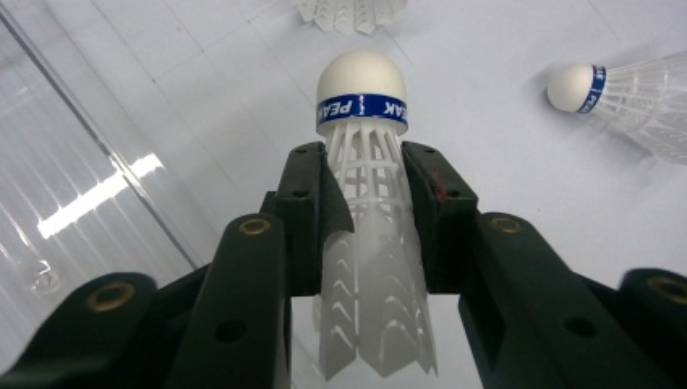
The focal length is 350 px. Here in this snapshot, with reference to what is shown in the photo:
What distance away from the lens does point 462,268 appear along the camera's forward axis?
8.3cm

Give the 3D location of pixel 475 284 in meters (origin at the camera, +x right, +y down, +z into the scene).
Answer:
(0.029, 0.020, 0.077)

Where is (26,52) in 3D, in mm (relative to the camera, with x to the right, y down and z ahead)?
(-160, -72, 176)

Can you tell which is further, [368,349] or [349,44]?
[349,44]

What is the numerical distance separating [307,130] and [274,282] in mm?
138

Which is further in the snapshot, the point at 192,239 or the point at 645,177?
the point at 645,177

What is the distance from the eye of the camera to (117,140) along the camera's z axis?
0.581 ft

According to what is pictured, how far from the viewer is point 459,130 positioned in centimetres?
20.0

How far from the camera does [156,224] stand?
176 millimetres

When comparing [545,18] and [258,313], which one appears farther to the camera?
[545,18]

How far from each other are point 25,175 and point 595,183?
308mm

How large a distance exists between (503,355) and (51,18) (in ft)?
0.800

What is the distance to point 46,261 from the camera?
0.552 ft

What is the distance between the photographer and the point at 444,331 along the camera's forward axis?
0.619 feet

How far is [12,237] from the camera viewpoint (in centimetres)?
16.7

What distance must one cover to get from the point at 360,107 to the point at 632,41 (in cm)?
23.4

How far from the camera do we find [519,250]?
70 millimetres
